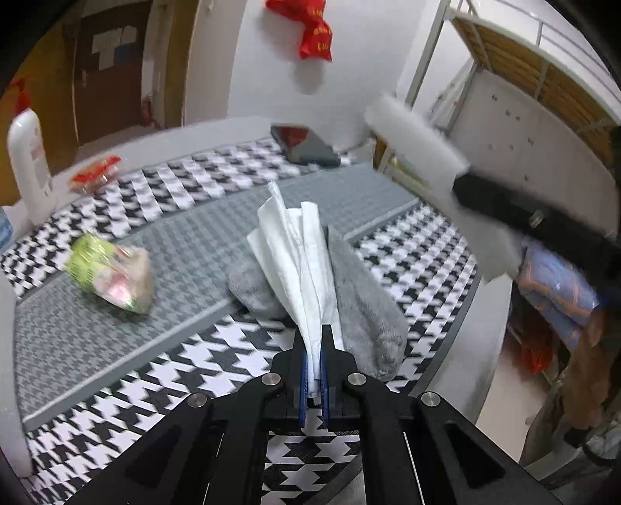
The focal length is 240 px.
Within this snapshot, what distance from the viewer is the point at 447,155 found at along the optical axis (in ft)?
0.280

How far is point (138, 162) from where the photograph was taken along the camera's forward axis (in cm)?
24.5

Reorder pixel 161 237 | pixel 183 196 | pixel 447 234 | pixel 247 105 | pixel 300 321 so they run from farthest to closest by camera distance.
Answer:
1. pixel 247 105
2. pixel 447 234
3. pixel 183 196
4. pixel 161 237
5. pixel 300 321

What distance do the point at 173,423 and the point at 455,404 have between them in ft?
0.570

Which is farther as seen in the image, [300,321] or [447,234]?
[447,234]

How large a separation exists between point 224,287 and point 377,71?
2.116 meters

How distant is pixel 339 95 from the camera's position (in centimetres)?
138.8

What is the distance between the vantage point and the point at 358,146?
6.154 feet

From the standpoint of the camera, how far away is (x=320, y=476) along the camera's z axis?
92mm

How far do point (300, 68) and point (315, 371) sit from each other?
1557 millimetres

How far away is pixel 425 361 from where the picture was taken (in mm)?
152

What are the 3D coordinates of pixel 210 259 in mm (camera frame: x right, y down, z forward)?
(-77, -8, 170)

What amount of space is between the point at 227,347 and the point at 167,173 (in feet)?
0.762

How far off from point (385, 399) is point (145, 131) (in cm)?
350.6

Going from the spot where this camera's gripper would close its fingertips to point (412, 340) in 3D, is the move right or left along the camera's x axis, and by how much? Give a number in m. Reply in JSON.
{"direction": "right", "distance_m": 0.075}

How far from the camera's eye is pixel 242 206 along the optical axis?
220 millimetres

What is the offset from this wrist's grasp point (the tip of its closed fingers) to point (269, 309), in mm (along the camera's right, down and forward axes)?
(-26, -11, 16)

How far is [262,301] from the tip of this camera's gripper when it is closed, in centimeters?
3.7

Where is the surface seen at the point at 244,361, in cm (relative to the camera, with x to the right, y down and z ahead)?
(-3.9, 5.3, 12.8)

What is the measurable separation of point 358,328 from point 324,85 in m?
1.681

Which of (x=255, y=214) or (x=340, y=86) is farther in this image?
(x=340, y=86)

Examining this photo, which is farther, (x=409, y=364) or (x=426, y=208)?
(x=426, y=208)

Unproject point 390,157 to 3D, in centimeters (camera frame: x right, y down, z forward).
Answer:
(43.9, -63.4, 118.9)

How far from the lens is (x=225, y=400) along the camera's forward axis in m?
0.070

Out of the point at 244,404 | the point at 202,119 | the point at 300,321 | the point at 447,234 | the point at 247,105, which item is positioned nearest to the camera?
the point at 244,404

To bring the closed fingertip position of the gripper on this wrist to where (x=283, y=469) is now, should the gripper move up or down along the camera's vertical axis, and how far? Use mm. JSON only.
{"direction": "down", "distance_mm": 68}

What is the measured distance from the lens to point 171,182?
0.226 metres
